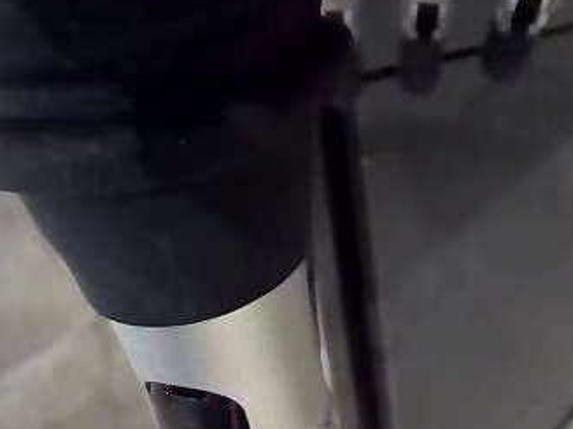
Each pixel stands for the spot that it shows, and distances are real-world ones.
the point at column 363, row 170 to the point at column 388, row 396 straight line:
0.153 metres
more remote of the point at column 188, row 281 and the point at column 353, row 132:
the point at column 353, row 132
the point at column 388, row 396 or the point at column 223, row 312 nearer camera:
the point at column 223, row 312
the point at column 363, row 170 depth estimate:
0.296 metres
